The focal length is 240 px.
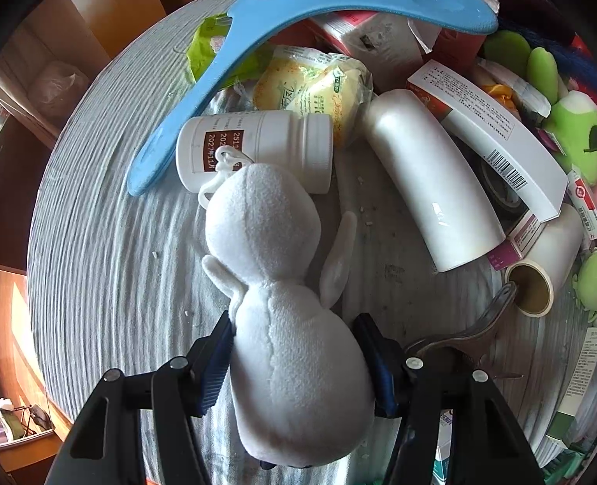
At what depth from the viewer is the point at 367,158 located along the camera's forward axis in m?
0.150

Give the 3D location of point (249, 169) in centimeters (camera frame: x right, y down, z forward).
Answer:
(-2.1, -3.2, 10.0)

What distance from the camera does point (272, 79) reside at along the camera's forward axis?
5.11 inches

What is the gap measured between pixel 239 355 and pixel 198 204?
0.346 feet

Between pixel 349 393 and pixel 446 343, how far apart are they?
74 mm

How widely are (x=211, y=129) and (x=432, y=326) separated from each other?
0.168 meters

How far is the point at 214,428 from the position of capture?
0.353 ft

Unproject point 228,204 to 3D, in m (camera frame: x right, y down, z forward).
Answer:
(-0.029, -0.016, 0.096)

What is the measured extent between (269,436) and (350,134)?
15.5cm

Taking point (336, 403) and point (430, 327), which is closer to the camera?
point (336, 403)

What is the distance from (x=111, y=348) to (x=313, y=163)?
0.613 feet

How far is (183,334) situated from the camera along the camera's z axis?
0.126 m

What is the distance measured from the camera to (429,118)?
0.343 ft

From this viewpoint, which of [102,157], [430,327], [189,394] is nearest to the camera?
[189,394]

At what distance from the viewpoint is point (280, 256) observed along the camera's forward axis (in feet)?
0.311

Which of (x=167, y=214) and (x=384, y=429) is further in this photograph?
(x=167, y=214)

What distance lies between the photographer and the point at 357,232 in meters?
0.138

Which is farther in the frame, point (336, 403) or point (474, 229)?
point (474, 229)

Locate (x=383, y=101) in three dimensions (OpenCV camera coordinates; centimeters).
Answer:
(4.8, -8.0, 11.3)

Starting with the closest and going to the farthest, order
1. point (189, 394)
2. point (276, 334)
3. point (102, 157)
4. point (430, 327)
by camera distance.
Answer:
point (189, 394), point (276, 334), point (430, 327), point (102, 157)

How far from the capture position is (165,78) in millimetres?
193

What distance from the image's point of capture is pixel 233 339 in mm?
92

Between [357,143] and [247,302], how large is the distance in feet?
0.408
